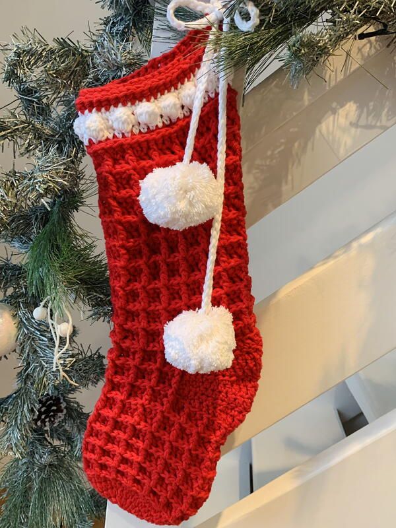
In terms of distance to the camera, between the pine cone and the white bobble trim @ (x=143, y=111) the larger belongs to the pine cone.
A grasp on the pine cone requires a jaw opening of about 3.3 cm.
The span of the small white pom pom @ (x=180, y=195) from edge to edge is 7.1 cm.
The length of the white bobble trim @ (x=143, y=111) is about 13.6 cm.
